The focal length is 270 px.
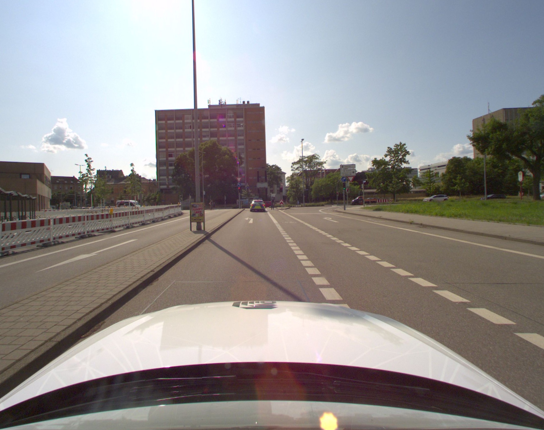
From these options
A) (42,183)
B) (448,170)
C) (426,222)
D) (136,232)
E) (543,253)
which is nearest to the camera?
(543,253)

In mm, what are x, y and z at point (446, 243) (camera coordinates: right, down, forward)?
(5779, 932, 9576)

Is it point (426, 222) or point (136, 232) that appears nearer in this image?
point (136, 232)

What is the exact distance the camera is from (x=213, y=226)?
45.5 ft

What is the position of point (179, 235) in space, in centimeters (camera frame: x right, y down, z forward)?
(-372, 80, 1045)

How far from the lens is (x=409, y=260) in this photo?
697 centimetres

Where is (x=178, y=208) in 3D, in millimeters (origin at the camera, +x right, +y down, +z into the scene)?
(-10514, -716, 29029)

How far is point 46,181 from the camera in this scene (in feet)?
130

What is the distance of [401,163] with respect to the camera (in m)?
70.8

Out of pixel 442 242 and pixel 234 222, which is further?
pixel 234 222

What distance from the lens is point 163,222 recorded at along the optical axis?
20070 millimetres

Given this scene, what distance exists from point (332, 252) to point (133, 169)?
27.1 meters

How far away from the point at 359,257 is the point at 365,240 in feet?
9.82

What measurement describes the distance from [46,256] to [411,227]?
15.8m

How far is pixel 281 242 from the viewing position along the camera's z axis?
9.84m

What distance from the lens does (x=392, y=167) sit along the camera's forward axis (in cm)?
7397

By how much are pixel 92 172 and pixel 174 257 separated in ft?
69.5

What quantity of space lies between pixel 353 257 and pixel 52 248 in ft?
34.4

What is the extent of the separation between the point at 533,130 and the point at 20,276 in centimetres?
4057

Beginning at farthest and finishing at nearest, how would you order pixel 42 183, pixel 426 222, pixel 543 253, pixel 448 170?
pixel 448 170 > pixel 42 183 > pixel 426 222 > pixel 543 253

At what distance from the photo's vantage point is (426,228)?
14.2 meters

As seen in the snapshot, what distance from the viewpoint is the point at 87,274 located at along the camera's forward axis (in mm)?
5027

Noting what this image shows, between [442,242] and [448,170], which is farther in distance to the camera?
[448,170]
